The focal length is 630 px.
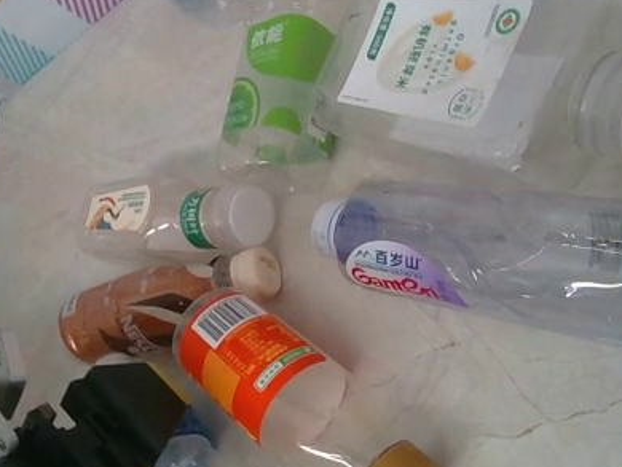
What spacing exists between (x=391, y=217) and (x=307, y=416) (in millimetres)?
104

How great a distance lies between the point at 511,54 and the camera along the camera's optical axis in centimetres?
27.6

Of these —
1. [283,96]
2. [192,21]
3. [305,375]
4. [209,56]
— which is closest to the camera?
[305,375]

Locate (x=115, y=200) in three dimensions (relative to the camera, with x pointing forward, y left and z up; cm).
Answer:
(43.8, 13.8, 2.3)

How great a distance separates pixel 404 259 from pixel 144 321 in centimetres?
18.3

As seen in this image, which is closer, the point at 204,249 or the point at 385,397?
the point at 385,397

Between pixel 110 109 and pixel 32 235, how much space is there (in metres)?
0.162

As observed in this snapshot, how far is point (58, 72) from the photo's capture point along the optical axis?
73.2 cm

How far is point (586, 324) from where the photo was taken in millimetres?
236

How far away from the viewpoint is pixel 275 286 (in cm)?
38.0

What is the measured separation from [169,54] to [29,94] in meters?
0.300

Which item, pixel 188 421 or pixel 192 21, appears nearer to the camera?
pixel 188 421

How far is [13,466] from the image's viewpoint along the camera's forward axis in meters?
0.280

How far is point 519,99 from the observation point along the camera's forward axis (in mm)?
266

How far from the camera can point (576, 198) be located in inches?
9.73

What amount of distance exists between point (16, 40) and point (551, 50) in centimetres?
68.4

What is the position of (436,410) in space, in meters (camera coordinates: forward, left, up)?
(0.301, -0.060, -0.086)

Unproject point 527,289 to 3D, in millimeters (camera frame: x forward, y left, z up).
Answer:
(247, -84, -22)

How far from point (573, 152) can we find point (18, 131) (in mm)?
682

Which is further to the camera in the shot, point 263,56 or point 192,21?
point 192,21

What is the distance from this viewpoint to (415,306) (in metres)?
0.327

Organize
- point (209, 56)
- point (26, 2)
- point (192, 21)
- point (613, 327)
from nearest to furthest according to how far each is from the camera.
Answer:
1. point (613, 327)
2. point (209, 56)
3. point (192, 21)
4. point (26, 2)

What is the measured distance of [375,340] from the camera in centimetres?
33.6
